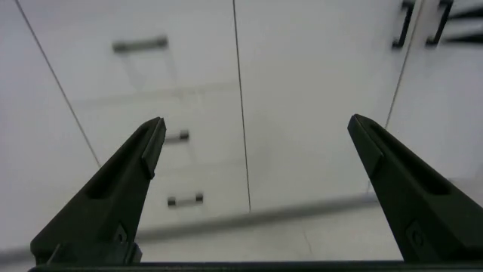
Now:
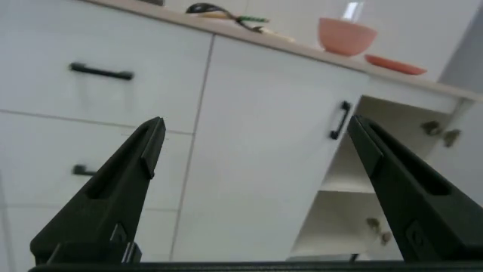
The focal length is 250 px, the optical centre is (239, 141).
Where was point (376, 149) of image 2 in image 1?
on the gripper
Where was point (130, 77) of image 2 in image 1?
[165, 42]
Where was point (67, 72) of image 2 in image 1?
[112, 54]
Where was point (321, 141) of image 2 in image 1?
[385, 54]
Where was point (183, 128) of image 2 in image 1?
[227, 79]
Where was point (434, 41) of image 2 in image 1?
out of view
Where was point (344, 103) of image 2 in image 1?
[404, 1]
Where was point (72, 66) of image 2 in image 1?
[114, 46]
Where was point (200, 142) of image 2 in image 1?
[247, 89]
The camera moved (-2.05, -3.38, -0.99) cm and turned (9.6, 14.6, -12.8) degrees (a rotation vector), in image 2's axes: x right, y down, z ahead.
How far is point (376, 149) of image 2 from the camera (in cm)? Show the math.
In image 1: it moves with the camera, so can't triangulate
Estimated depth ≈ 10.4 cm
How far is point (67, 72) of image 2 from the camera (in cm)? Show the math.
In image 1: (112, 54)
Lens distortion: small
With the camera's turn undone = (112, 54) rotated by (-9.6, -14.6, 12.8) degrees = (51, 52)
Disparity in y = 52 - 72 = -20 px
Pixels from centre = 52 - 141 = -89 px
Depth = (focal length · move down - pixels from centre · move ahead) / disparity = (250 · (-3.38) - (-89) · (-0.99)) / (-20) = (-845 - 88.11) / (-20) = -933.11 / (-20) = 46.7 cm
